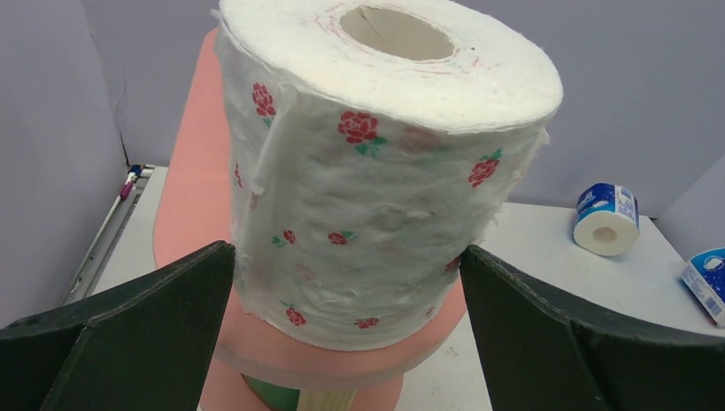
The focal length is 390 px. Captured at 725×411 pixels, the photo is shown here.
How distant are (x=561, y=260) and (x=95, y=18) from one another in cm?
89.0

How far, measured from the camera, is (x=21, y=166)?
0.444 meters

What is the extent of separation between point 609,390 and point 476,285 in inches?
2.65

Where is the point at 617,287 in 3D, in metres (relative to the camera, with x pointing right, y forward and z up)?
(0.487, 0.729, -0.157)

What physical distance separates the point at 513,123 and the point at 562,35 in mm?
648

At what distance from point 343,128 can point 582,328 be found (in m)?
0.062

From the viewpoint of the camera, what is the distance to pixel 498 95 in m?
0.100

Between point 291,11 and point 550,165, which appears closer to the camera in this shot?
point 291,11

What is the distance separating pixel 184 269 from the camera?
0.359 feet

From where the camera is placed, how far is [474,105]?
93 millimetres

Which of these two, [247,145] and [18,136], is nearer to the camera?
[247,145]

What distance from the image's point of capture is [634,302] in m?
0.707

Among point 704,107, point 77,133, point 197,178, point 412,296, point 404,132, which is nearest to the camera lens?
point 404,132

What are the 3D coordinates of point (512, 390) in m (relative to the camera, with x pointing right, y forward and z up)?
(0.039, 0.099, -0.048)

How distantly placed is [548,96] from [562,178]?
818mm

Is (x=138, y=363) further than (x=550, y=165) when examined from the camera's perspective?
No

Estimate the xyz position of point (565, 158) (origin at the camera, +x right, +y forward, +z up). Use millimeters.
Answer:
(417, 790, 96)

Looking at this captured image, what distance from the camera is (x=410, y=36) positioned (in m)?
0.139

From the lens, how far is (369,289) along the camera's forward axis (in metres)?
0.127

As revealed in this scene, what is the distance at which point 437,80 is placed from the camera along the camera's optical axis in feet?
0.328

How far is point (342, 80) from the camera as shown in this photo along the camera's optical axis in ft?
0.292

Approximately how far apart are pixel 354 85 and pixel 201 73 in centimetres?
26.2

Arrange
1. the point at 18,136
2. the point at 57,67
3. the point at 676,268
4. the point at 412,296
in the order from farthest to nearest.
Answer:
the point at 676,268
the point at 57,67
the point at 18,136
the point at 412,296
